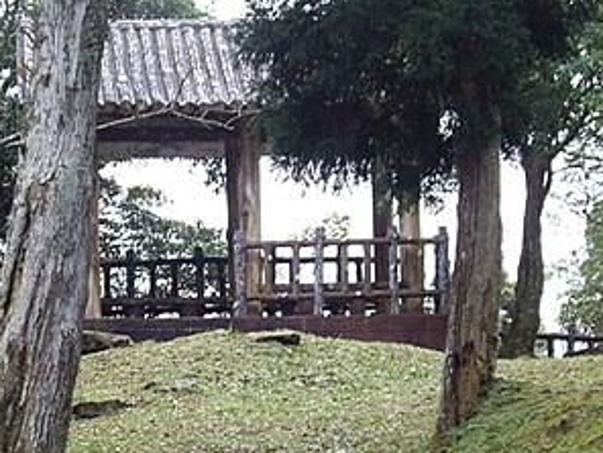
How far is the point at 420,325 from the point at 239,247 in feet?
9.57

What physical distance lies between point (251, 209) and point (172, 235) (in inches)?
257

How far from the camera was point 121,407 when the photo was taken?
13.7 meters

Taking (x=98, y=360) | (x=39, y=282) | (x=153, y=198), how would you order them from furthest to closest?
(x=153, y=198)
(x=98, y=360)
(x=39, y=282)

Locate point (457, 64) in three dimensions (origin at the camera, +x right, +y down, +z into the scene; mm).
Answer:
(1147, -1197, 9939)

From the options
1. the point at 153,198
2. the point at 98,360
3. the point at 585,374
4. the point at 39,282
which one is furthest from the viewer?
the point at 153,198

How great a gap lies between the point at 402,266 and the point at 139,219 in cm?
802

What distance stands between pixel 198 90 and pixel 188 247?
21.1ft

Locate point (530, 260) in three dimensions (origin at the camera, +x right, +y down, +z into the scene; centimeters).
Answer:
(377, 56, 2211)

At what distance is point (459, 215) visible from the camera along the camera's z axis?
1024cm

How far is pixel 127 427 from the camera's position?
12.6 m

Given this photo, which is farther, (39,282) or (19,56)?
(19,56)

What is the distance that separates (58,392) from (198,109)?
1088cm

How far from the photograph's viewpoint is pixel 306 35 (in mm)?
10273

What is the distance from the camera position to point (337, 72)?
33.4ft

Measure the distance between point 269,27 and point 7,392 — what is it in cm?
355

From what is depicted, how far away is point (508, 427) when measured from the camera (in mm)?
8966

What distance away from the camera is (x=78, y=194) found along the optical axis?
9842mm

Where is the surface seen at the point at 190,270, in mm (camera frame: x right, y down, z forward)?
(-1918, 756, 22657)

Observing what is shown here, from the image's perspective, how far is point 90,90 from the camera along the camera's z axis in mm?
10077

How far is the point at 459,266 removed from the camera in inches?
401

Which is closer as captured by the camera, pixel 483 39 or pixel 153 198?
pixel 483 39
